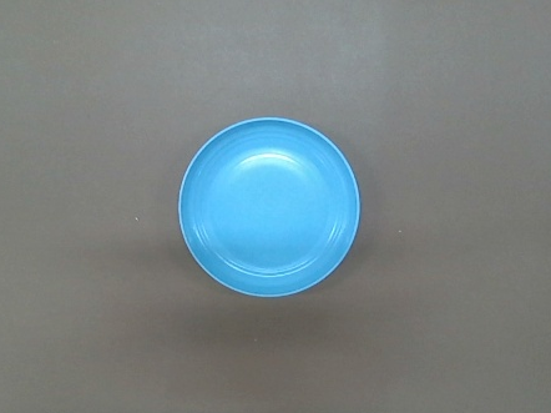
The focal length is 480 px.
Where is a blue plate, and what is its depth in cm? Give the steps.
Position in the image: (269, 206)
Edge pixels: (178, 207), (360, 207)
Apparent span = 360 − 178 = 182 px
Actual span ≈ 19.8 cm
Distance from the camera = focal length × actual span / apparent span = 480 × 19.8 / 182 = 52.2 cm
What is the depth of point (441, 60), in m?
0.510
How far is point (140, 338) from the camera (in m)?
0.591
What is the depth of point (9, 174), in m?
0.552
